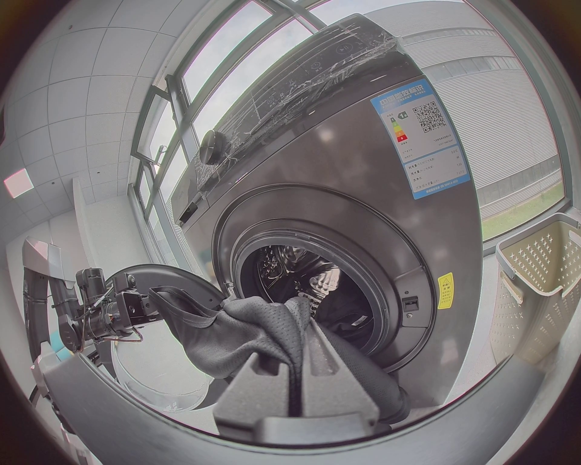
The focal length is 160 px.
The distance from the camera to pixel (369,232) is 0.17 meters.
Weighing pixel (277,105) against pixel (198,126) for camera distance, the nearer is pixel (277,105).
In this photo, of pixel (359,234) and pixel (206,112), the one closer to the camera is pixel (359,234).
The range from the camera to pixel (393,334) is 0.19 meters.
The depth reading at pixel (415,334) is 0.17 meters.
